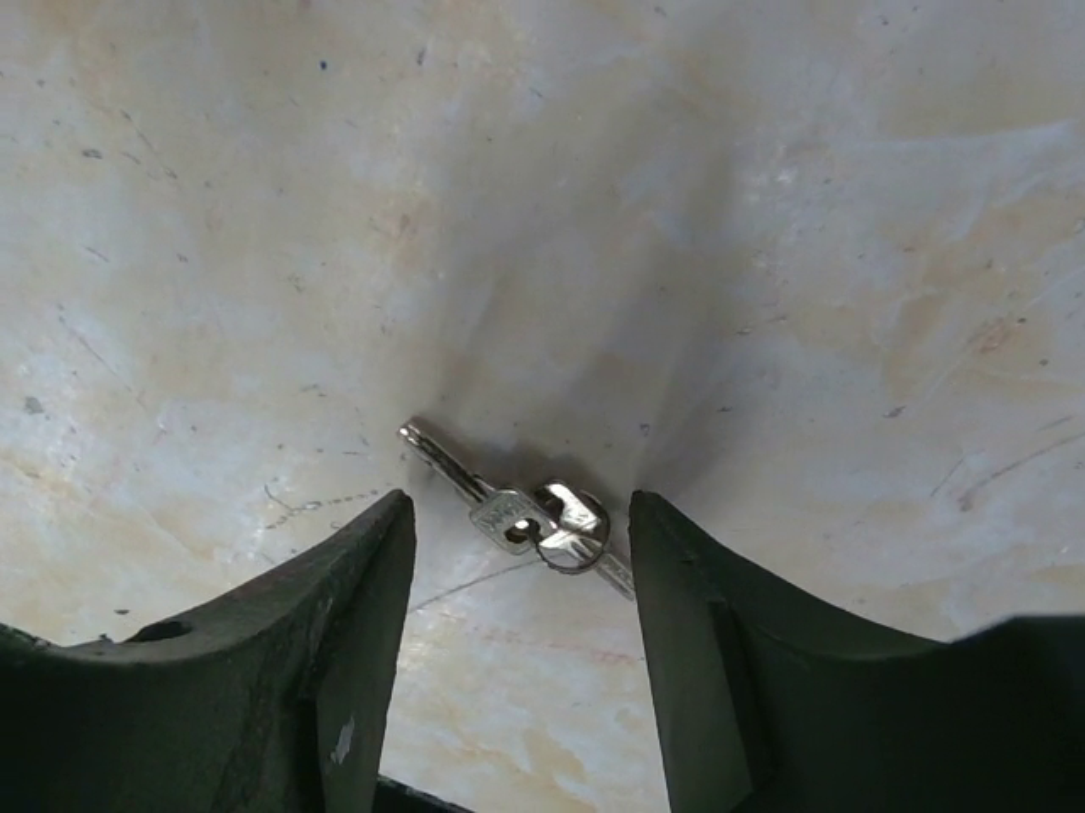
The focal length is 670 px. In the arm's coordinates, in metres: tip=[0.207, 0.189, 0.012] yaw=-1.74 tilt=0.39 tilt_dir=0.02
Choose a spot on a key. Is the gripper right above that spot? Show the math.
Key: pixel (517, 512)
Where the gripper would land: (525, 502)
Offset right in the image ≈ -0.003 m
Offset up in the image ≈ -0.002 m
Image right, in the arm's axes = (cos(yaw), sin(yaw)) = (cos(-1.74), sin(-1.74)) = (-0.168, -0.986)
Image up, in the arm's axes = (-sin(yaw), cos(yaw)) = (0.986, -0.168)
Move = offset right × image right + offset up × image up = -0.003 × (-0.168, -0.986) + (-0.002) × (0.986, -0.168) = (-0.001, 0.003) m
Goal = tip + move = (0.207, 0.189) + (-0.001, 0.003) = (0.206, 0.192) m
Length of the move = √((-0.001)² + 0.003²) = 0.003 m
Lined up (within 0.02 m)? 0.003 < 0.02, so yes
